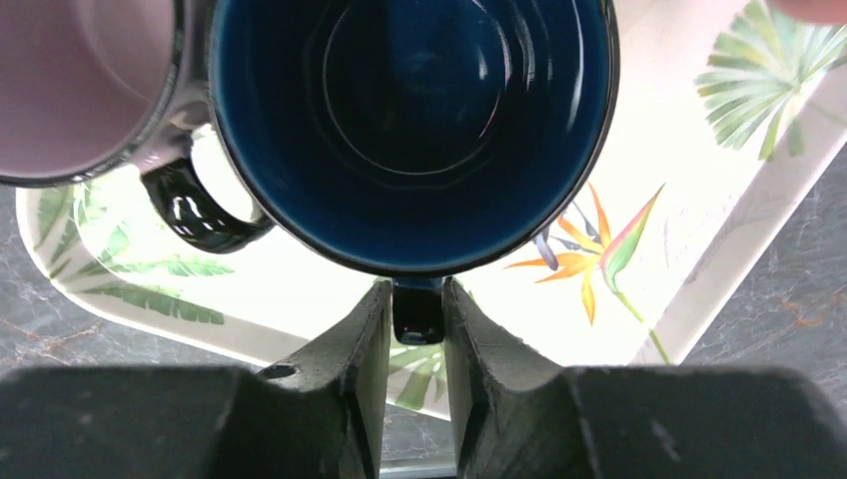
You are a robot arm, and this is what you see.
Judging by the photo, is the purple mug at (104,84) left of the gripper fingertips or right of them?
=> Left
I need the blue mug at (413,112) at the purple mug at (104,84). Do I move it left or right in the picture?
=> Left
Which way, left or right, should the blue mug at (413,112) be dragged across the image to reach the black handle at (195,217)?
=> Left
